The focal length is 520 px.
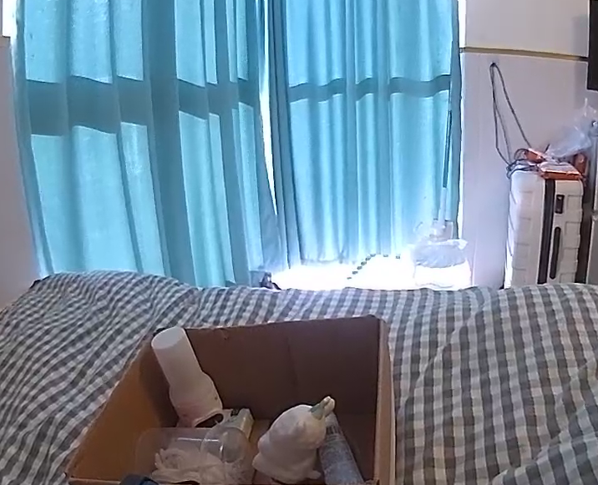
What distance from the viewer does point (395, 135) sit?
246.7 cm

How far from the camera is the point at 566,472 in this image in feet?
0.924

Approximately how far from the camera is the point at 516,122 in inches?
85.51

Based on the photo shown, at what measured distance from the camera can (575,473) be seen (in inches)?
10.80

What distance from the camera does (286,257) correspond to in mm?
2689

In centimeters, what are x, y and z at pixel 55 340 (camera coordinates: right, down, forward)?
(-34.2, 12.0, 65.2)

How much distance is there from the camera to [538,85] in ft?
6.857

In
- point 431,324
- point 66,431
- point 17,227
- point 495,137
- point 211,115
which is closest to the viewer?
point 66,431

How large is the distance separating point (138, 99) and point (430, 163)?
1.479 m

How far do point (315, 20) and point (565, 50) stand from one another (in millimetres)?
1187

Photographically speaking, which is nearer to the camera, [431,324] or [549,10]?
[431,324]

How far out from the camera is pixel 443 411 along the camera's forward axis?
1.415 ft

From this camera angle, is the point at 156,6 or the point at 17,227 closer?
the point at 17,227

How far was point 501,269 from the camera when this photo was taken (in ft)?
7.746

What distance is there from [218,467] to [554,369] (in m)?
0.304

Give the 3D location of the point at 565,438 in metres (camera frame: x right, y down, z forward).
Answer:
(0.201, 0.145, 0.332)

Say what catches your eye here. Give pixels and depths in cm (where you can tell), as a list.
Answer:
- white bottle (182,371): 43.5 cm
- checked bedspread (589,407): 33.9 cm
- small clear bottle (338,457)

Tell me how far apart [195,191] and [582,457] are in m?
1.718
